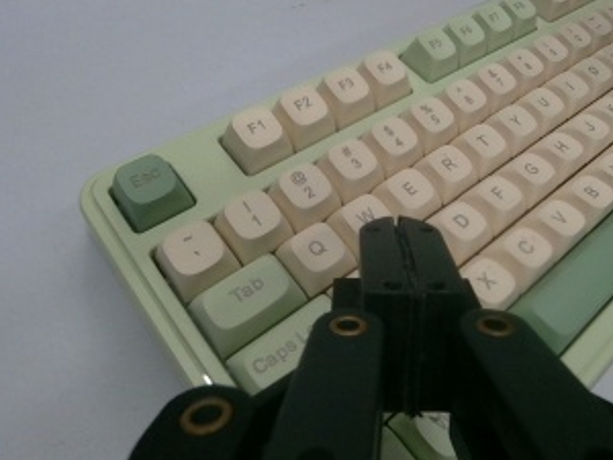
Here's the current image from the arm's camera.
(1) What width must the gripper clear to close on the Esc key at (152,189) in centimetres?
Solution: Around 1.9 centimeters across.
(2) Which one is deeper in the image, the Esc key at (152,189) or the keyboard at (487,158)?
Solution: That's the keyboard.
